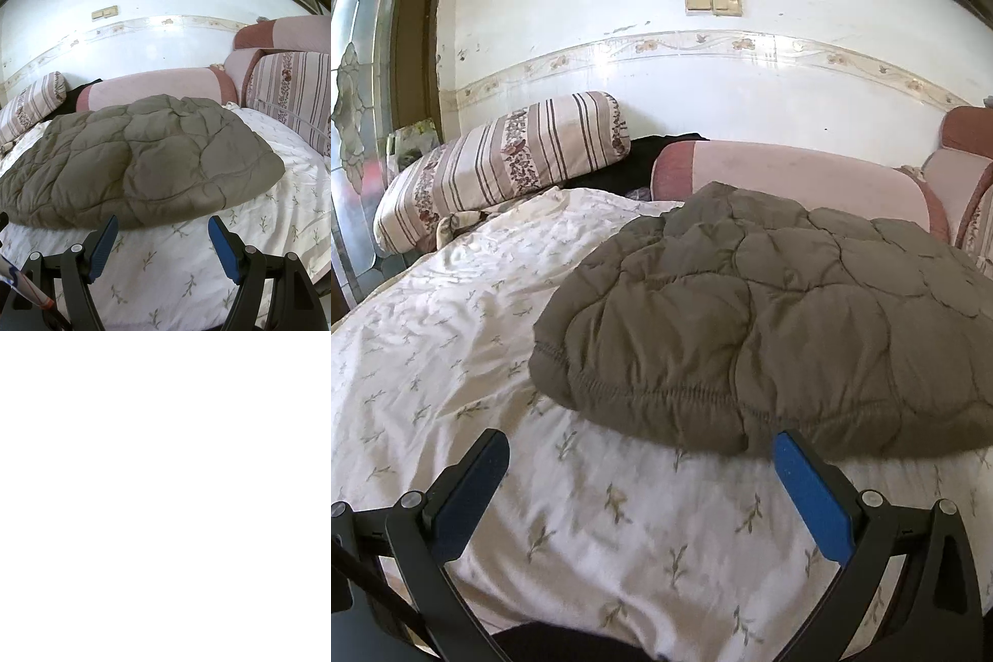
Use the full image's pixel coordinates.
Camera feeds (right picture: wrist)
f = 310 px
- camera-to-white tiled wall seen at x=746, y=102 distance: 744 millimetres.
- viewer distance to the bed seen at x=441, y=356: 267 millimetres.
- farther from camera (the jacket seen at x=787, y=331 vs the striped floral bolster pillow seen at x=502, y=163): The striped floral bolster pillow.
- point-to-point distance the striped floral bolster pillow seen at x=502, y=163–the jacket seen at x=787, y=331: 749 millimetres.
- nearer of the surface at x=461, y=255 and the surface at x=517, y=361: The surface at x=517, y=361.
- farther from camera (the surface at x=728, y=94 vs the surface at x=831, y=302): The surface at x=728, y=94.
